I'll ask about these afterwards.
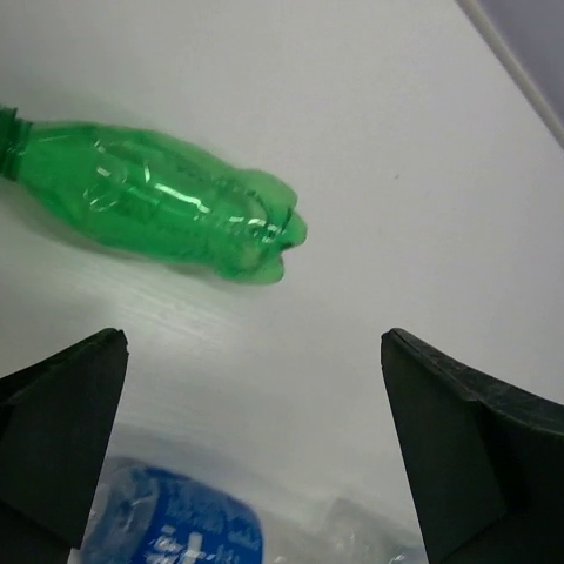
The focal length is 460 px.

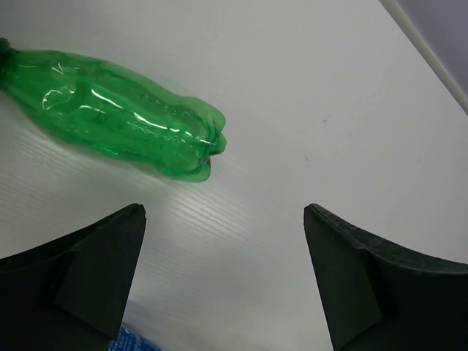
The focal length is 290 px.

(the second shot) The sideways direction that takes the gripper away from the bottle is right.
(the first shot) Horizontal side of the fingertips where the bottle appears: left
